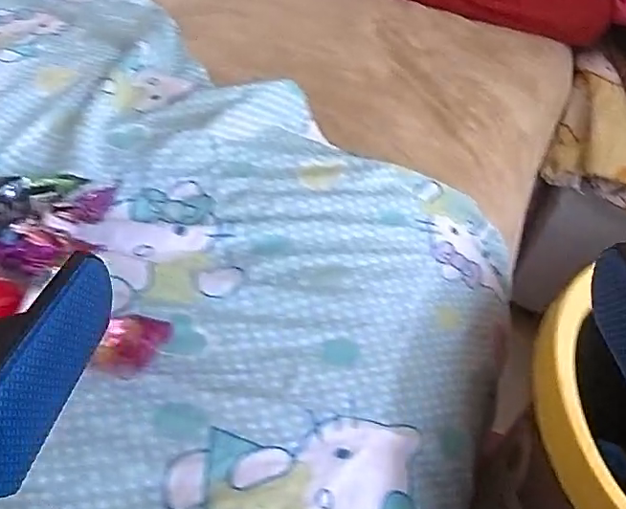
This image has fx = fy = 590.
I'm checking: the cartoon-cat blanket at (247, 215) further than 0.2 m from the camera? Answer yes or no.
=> Yes.
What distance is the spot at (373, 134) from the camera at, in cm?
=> 48
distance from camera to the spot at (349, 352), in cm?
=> 30
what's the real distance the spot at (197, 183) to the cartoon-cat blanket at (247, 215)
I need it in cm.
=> 4
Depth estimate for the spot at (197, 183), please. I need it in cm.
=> 36
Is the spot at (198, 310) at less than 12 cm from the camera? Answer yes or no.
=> No.
